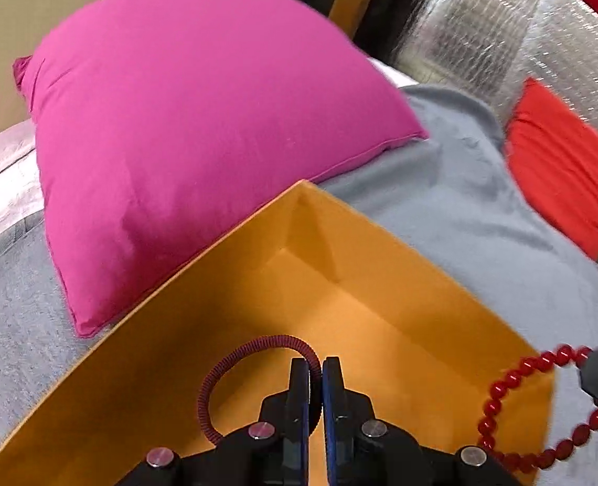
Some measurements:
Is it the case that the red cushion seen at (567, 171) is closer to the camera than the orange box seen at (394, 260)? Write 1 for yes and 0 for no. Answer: 0
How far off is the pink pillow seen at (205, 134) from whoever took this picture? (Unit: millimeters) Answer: roughly 181 millimeters
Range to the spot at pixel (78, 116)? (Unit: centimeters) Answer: roughly 16.1 centimeters
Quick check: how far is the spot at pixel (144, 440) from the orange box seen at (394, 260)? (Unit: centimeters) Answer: roughly 16.5 centimeters
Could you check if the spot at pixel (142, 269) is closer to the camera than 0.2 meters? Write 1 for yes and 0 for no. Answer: 1
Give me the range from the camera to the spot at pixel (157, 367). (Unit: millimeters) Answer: roughly 147 millimeters
